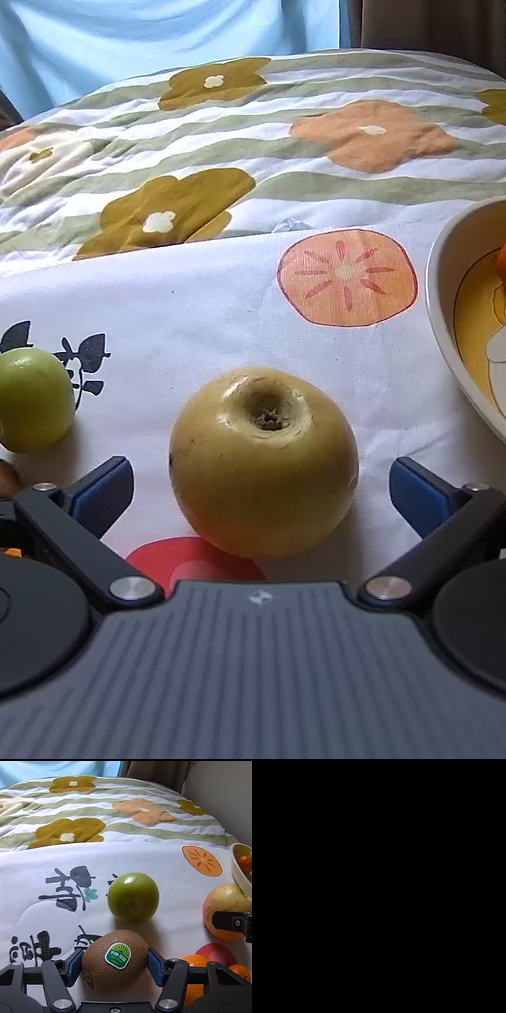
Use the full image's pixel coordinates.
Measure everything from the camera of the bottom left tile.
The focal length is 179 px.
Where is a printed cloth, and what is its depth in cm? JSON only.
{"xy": [27, 870], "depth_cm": 20.8}
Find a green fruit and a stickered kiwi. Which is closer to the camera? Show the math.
Green fruit: pixel (132, 897), depth ≈ 16.1 cm
Stickered kiwi: pixel (114, 961), depth ≈ 12.2 cm
Depths: 12.2 < 16.1
Closer: stickered kiwi
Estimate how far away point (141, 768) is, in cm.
100.9
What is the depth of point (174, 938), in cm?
18.9
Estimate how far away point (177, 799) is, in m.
0.897
